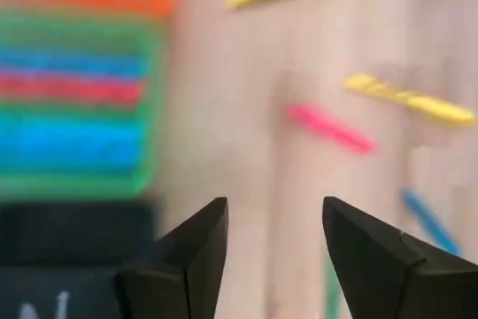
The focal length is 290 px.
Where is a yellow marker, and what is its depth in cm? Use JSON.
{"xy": [362, 83], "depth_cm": 26.9}
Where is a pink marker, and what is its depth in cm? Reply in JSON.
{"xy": [305, 113], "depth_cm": 26.0}
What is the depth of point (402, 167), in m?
0.274
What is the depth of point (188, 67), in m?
0.246
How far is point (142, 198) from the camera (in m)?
0.240
